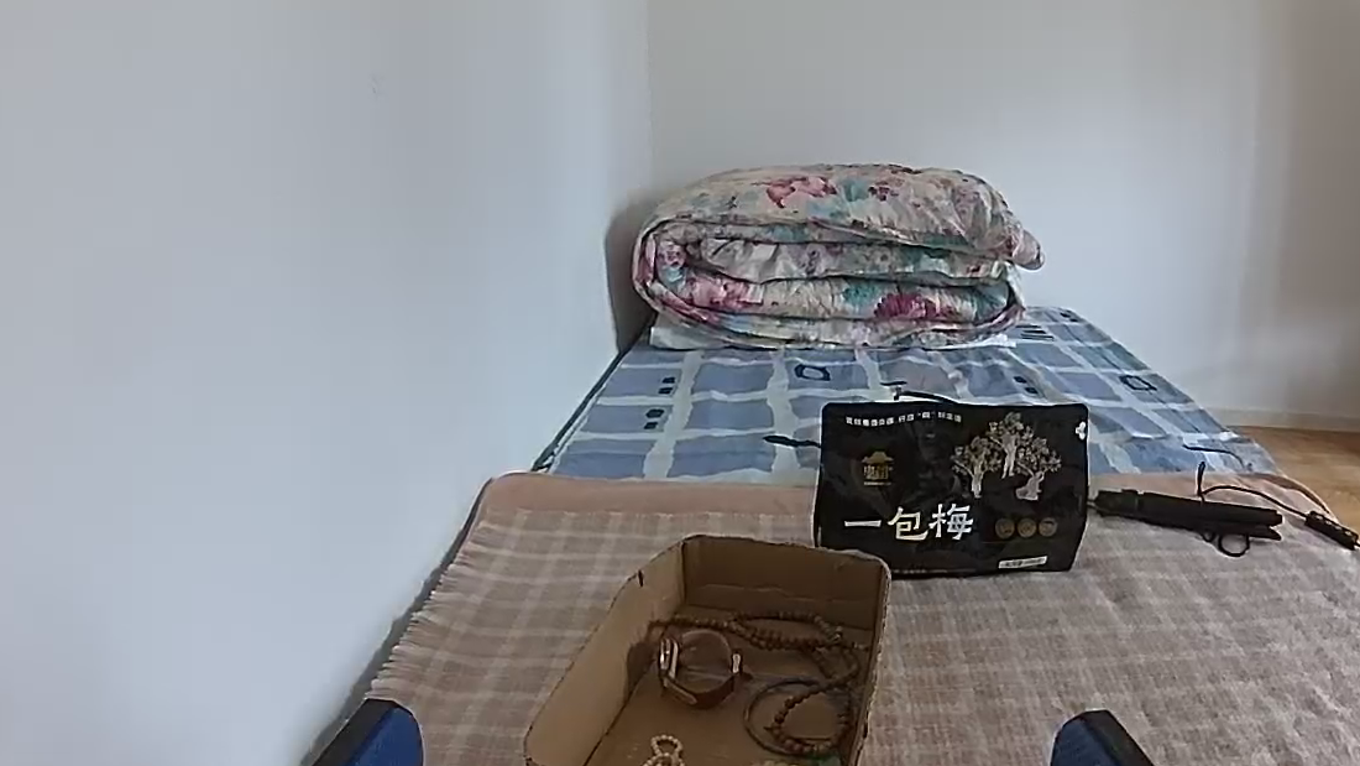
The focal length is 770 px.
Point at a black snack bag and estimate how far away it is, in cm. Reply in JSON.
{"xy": [935, 486], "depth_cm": 60.9}
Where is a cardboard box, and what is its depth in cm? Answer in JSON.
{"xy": [605, 709], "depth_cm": 46.8}
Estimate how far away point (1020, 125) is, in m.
1.580
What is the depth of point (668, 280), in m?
1.299
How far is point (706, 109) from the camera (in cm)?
162.4
